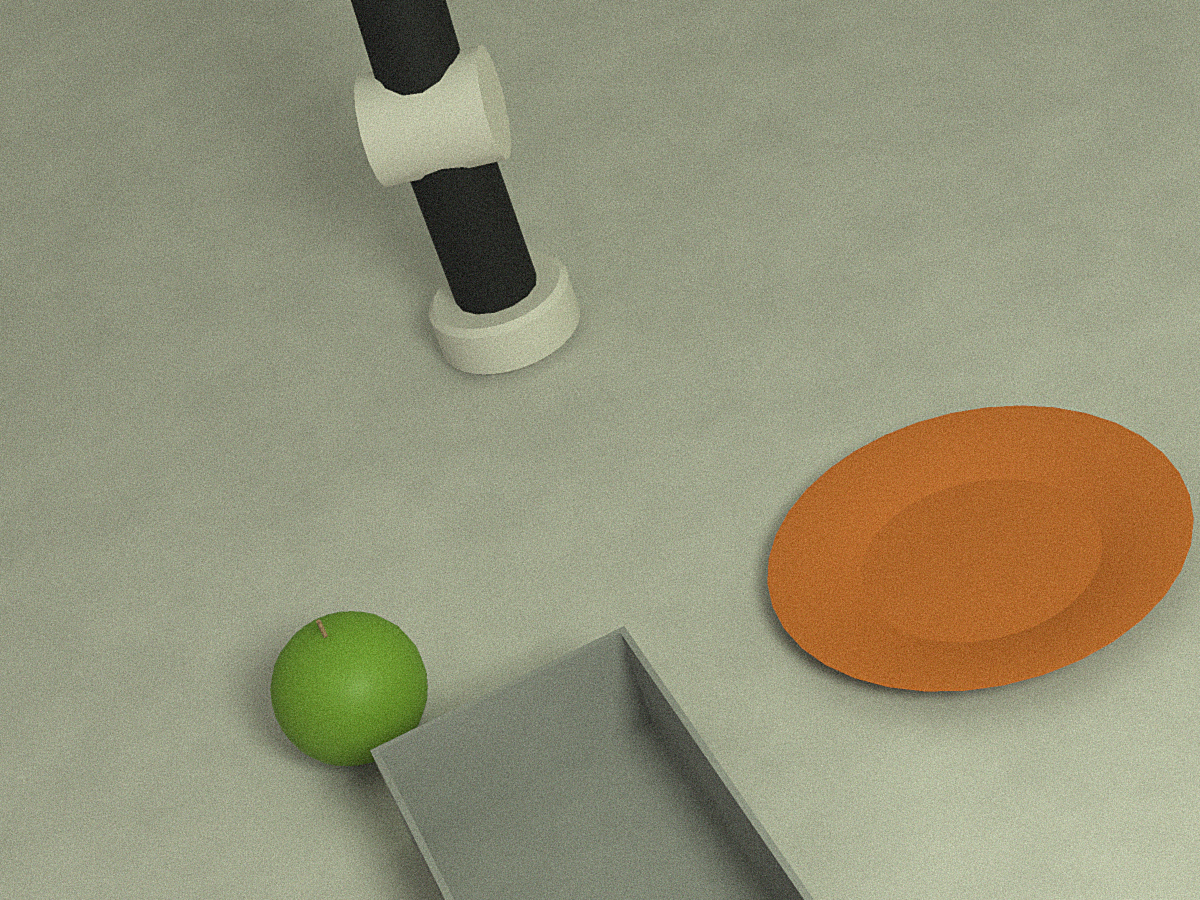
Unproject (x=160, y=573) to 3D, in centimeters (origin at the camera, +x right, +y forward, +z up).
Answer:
(-25.2, 140.3, -7.1)

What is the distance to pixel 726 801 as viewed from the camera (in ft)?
3.532

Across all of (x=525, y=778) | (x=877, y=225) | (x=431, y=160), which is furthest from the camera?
(x=877, y=225)

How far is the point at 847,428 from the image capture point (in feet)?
4.376

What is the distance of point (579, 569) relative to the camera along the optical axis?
1.302 meters

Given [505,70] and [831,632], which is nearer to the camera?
[831,632]

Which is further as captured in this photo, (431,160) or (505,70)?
(505,70)

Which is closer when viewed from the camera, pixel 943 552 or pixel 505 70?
pixel 943 552

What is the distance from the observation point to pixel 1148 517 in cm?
119.4

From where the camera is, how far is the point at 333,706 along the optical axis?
46.51 inches

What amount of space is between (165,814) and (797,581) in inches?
13.41

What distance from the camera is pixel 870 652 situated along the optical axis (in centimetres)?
117.2

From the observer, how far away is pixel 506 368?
1.459m

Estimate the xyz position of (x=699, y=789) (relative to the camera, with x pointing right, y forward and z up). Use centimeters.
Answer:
(4.6, 114.1, -15.8)

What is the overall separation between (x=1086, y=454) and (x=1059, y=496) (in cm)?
2.7

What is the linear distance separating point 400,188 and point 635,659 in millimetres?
619

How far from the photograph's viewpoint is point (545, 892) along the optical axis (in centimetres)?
112.0

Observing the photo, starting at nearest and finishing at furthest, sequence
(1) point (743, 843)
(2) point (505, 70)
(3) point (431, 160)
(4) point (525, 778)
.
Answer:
(1) point (743, 843)
(4) point (525, 778)
(3) point (431, 160)
(2) point (505, 70)

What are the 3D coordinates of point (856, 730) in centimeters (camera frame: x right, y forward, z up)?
(12.1, 115.1, -13.2)

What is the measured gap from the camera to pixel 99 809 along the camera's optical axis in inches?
49.42

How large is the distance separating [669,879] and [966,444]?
306 mm

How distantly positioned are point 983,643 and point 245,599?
0.427 metres

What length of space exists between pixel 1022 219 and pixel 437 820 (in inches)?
20.87
